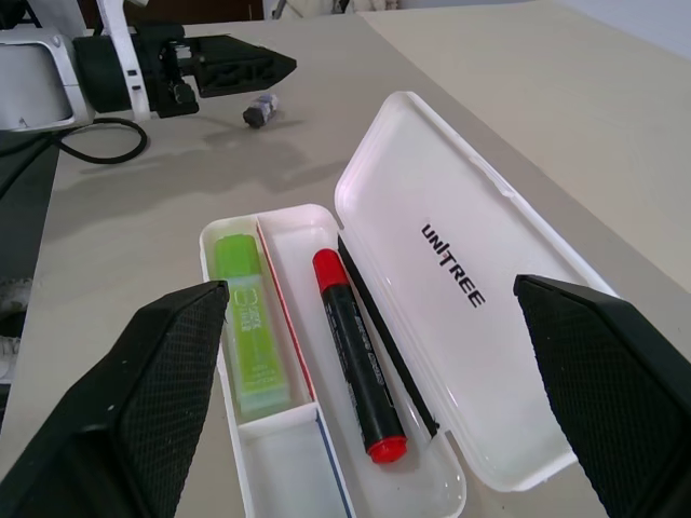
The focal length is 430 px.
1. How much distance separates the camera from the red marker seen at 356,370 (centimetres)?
Depth: 21.1 centimetres.
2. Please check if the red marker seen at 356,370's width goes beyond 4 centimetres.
no
